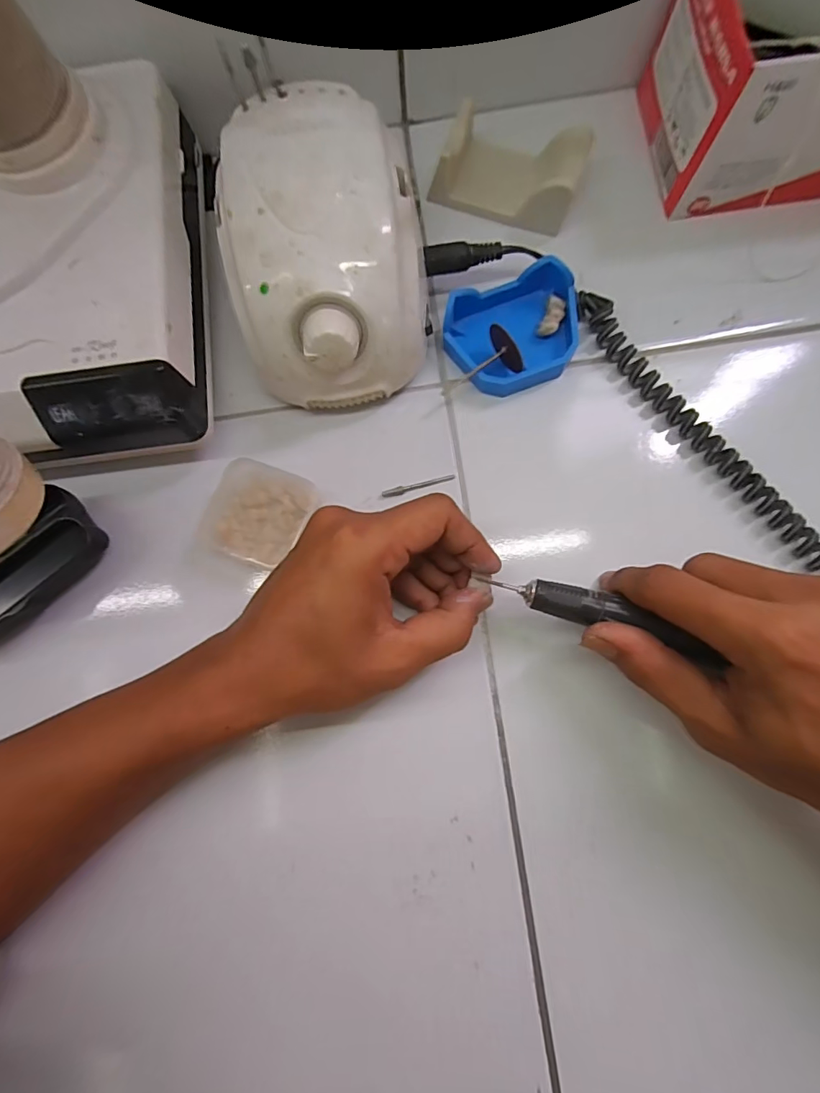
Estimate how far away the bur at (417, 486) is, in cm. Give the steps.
Edges: (380, 496), (454, 477)
Real size ≈ 4.5 cm
Apparent size = √((454 − 380)² + (496 − 477)²) = 76 px
Focal length ≈ 480 px
Depth = focal length × real size / apparent size = 480 × 4.5 / 76 = 28.4 cm
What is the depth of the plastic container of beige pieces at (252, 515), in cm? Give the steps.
Edges: (281, 469), (238, 560)
Real size ≈ 5.8 cm
Apparent size = √((281 − 238)² + (560 − 469)²) = 101 px
Depth = focal length × real size / apparent size = 480 × 5.8 / 101 = 27.6 cm
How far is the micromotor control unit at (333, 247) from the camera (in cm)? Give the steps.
Edges: (289, 83), (352, 406)
Real size ≈ 18.3 cm
Apparent size = √((352 − 289)² + (406 − 83)²) = 329 px
Depth = focal length × real size / apparent size = 480 × 18.3 / 329 = 26.7 cm
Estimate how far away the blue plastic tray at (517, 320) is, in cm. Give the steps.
Edges: (532, 263), (531, 388)
Real size ≈ 7.4 cm
Apparent size = √((532 − 531)² + (388 − 263)²) = 125 px
Depth = focal length × real size / apparent size = 480 × 7.4 / 125 = 28.4 cm
